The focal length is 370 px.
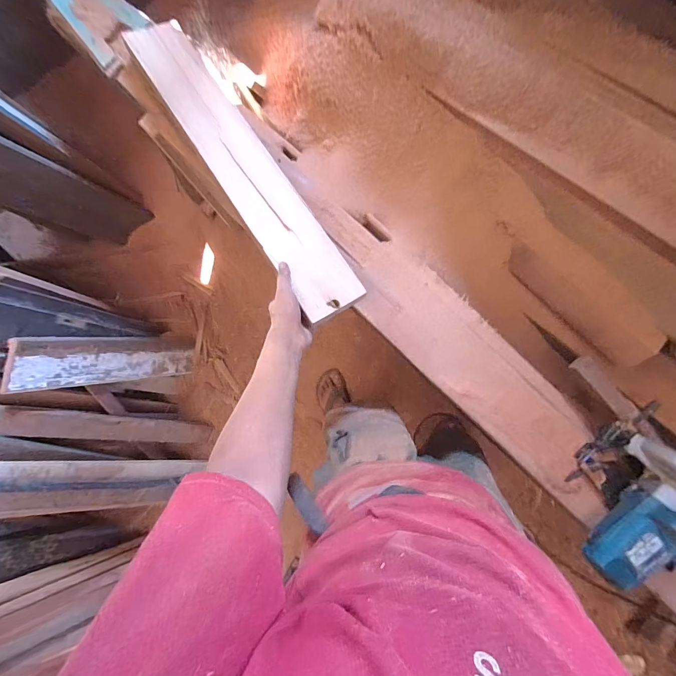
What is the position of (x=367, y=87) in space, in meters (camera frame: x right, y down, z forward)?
(0.058, -0.498, 0.740)

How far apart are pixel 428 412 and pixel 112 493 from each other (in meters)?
1.108

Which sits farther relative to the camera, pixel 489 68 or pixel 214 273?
pixel 214 273

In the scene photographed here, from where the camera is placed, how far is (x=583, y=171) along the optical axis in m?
0.619

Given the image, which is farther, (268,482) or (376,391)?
(376,391)

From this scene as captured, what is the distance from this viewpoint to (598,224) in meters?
0.654

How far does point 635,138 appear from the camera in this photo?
1.934 feet

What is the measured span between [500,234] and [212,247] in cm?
108.7

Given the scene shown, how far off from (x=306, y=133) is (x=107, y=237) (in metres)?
0.910

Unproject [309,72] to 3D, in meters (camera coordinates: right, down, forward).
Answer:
(-0.061, -0.566, 0.793)

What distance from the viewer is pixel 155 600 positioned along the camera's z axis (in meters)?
0.191

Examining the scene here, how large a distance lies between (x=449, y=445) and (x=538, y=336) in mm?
696

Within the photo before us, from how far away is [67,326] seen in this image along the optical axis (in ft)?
3.313

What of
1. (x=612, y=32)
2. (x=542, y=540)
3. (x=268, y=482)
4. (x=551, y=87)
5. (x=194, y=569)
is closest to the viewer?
(x=194, y=569)

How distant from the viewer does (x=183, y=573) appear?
0.213m

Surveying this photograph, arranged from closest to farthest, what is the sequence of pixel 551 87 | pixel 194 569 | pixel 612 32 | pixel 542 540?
pixel 194 569
pixel 551 87
pixel 612 32
pixel 542 540

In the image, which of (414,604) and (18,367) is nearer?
(414,604)

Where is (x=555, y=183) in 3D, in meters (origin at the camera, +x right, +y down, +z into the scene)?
(0.386, -0.274, 0.660)

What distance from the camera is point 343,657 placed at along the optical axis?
0.166 metres

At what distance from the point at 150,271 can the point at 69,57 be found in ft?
2.452

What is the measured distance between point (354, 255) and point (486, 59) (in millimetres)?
399

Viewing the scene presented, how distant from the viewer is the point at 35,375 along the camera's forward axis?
944mm

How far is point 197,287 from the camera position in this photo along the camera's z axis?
4.814 feet
